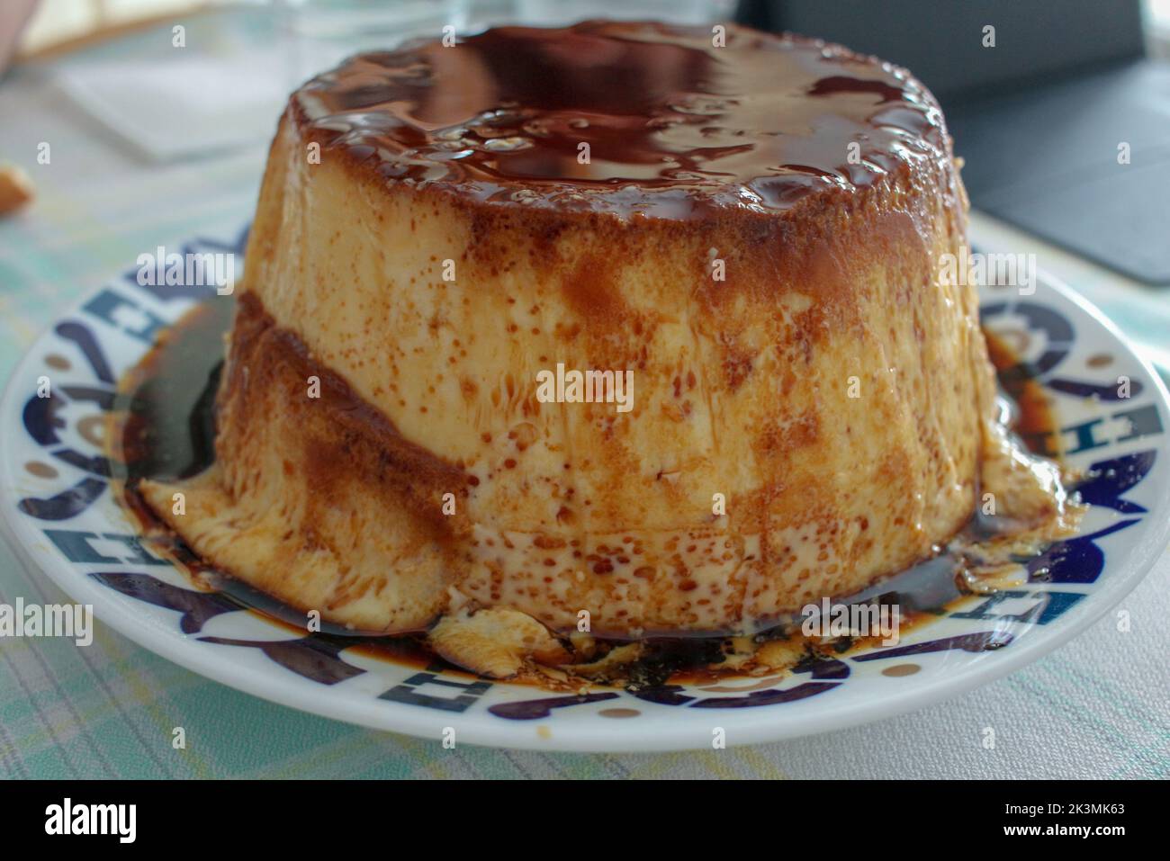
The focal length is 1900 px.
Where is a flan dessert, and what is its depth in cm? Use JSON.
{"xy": [604, 344], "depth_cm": 38.9}
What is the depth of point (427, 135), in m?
0.416
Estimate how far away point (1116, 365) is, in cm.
47.7
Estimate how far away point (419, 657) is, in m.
0.386
